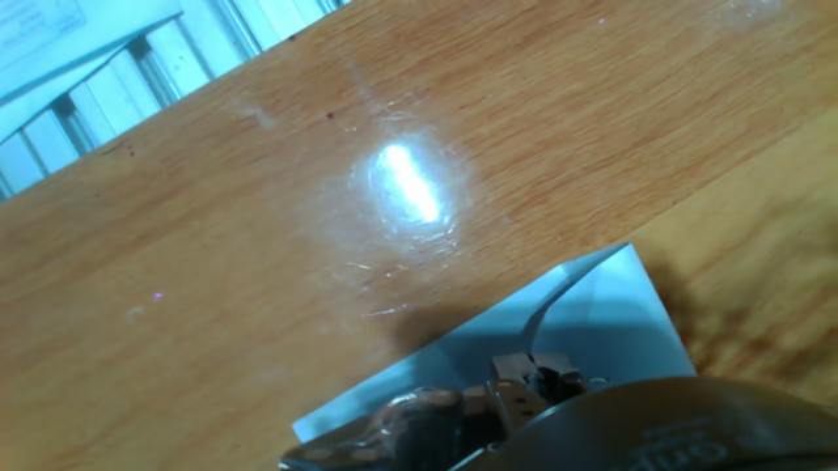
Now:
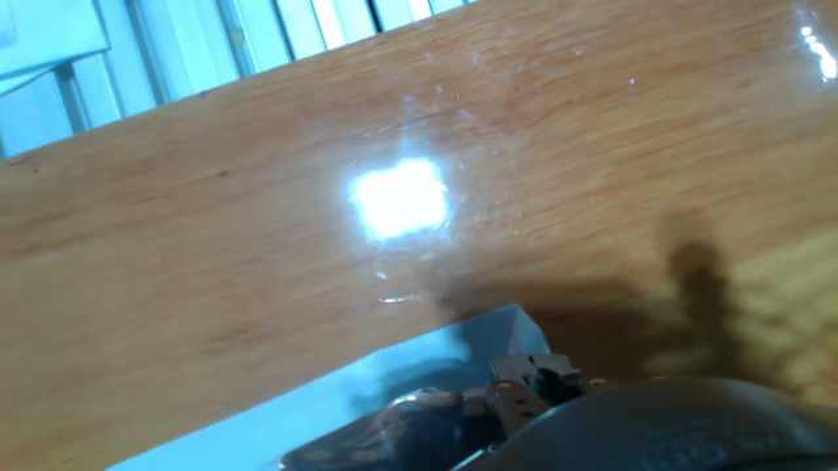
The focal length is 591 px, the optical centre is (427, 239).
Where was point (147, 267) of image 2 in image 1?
[275, 227]
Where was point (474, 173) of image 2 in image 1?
[586, 57]
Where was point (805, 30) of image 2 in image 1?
out of view
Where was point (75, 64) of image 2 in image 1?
[149, 36]
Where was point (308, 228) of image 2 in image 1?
[431, 150]
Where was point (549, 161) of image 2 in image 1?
[657, 29]
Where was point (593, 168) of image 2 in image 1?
[702, 26]
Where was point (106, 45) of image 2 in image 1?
[178, 9]
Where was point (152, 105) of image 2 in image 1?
[240, 61]
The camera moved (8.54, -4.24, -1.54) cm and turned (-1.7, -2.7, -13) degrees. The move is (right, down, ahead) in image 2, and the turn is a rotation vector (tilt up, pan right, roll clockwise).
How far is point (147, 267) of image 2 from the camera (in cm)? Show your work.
Same point in image 1: (275, 227)
Lens distortion: small
With the camera's turn undone = (275, 227) rotated by (1.7, 2.7, 13) degrees = (312, 179)
Shift in x = 312 - 147 = 165 px
Pixels from centre = 312 - 427 = -115 px
Depth = (focal length · move right - pixels from centre · move ahead) / shift = (591 · 8.54 - (-115) · (-1.54)) / 165 = (5047.14 - 177.1) / 165 = 4870.04 / 165 = 29.5 cm
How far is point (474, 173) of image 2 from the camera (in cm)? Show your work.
Same point in image 1: (586, 57)
Lens distortion: small
With the camera's turn undone = (586, 57) rotated by (1.7, 2.7, 13) degrees = (658, 80)
Shift in x = 658 - 474 = 184 px
Pixels from centre = 658 - 427 = 231 px
Depth = (focal length · move right - pixels from centre · move ahead) / shift = (591 · 8.54 - 231 · (-1.54)) / 184 = (5047.14 - (-355.74)) / 184 = 5402.88 / 184 = 29.4 cm
